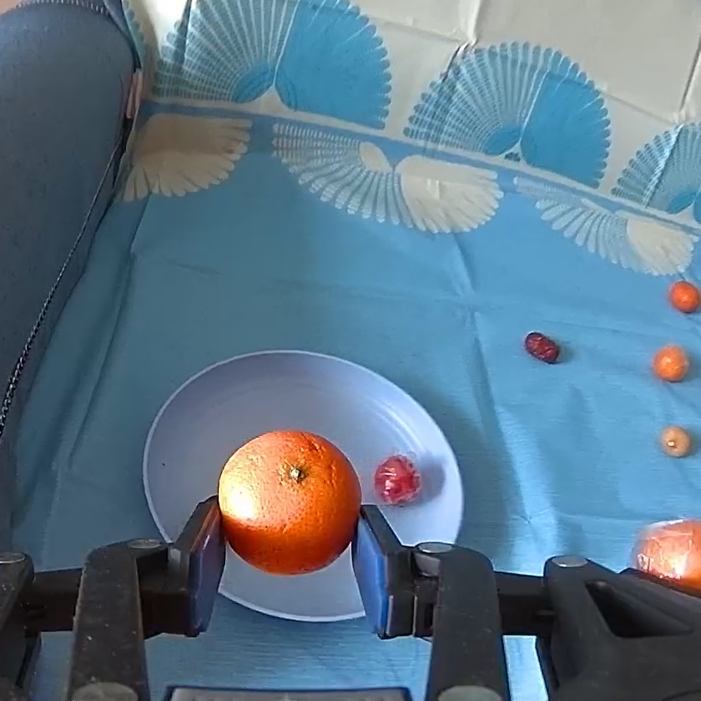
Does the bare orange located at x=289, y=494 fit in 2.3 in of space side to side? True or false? true
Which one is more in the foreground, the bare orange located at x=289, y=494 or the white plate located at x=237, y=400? That would be the bare orange.
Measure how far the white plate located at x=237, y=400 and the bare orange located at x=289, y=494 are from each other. About 29.0 cm.
